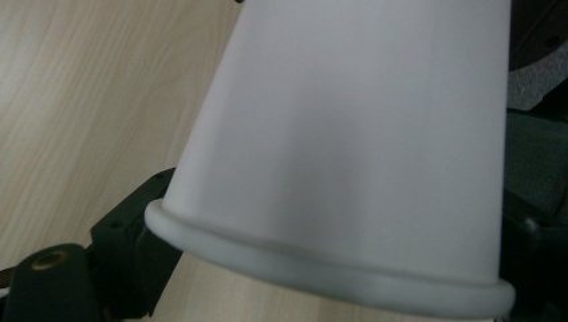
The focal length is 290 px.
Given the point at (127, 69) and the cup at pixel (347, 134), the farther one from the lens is the point at (127, 69).
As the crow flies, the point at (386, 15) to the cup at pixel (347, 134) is 0.031 m.
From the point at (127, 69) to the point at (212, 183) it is 0.203 m.
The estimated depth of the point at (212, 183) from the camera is 0.062 m.
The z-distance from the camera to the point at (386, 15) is 0.067 m.
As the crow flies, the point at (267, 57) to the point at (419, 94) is 0.035 m.
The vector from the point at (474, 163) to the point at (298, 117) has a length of 0.039 m.
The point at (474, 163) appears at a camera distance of 0.062 m.
